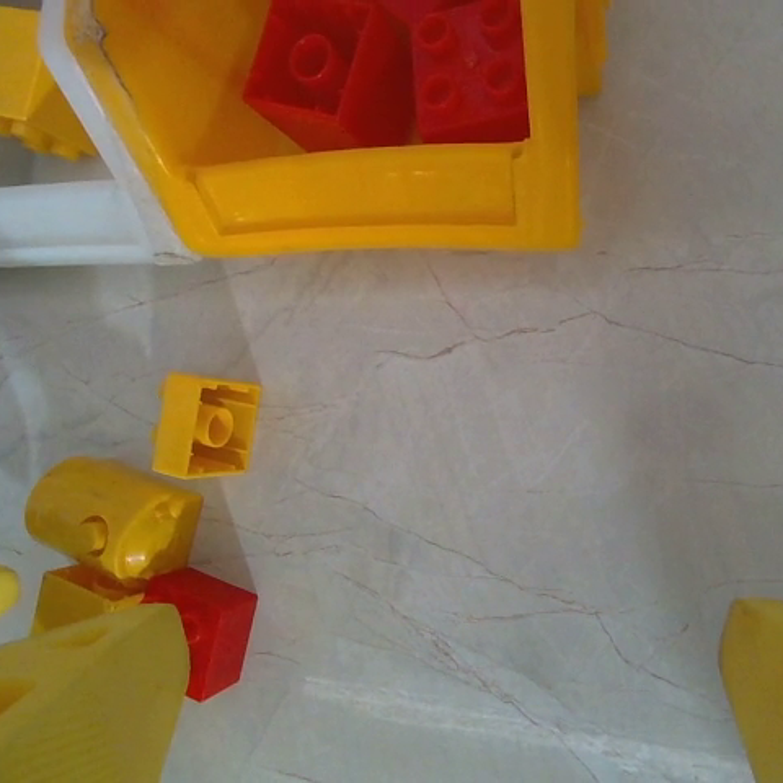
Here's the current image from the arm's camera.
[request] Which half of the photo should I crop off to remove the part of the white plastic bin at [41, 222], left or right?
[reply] left
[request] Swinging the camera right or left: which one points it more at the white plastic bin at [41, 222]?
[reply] left
